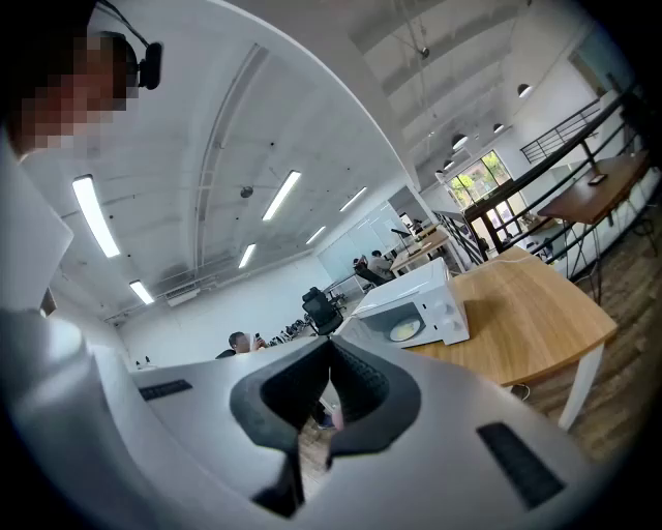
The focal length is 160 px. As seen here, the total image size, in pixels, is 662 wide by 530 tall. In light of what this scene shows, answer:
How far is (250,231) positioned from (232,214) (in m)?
1.09

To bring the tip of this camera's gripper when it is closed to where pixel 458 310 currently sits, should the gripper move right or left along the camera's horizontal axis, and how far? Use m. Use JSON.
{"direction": "right", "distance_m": 0.425}

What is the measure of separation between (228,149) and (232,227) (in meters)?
2.16

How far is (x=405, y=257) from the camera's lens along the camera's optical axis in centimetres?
241.8

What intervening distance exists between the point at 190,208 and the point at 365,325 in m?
3.16

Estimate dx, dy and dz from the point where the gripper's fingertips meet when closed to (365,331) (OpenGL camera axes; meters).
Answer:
(0.169, -0.281, -0.600)

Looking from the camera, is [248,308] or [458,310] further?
[248,308]

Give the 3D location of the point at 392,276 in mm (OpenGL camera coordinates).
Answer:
(1236, -294, -3059)

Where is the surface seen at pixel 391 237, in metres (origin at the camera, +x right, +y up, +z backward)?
(2.177, 0.913, -5.465)

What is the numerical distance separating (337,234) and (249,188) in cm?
444.1

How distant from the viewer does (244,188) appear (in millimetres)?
1906

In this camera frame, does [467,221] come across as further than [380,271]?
No

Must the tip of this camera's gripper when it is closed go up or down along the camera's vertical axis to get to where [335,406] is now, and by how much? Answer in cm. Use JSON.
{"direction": "down", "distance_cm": 45.3}

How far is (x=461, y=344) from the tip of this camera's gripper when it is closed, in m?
0.63

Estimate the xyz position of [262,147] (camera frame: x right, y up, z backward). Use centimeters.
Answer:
(-120.9, 199.5, -221.5)

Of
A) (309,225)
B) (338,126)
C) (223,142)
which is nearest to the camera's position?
(223,142)

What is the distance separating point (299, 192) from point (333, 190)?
4.966ft

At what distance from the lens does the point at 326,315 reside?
2976mm

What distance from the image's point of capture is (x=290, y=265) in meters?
6.12

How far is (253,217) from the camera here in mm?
3850

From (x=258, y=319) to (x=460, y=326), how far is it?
5.37 m

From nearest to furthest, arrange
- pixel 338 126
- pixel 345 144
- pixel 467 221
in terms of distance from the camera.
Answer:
pixel 467 221, pixel 338 126, pixel 345 144

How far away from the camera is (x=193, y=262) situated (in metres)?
3.32

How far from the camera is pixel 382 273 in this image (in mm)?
3071

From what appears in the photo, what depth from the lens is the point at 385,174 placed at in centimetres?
490.9

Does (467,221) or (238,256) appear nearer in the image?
(467,221)

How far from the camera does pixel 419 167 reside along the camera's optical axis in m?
5.14
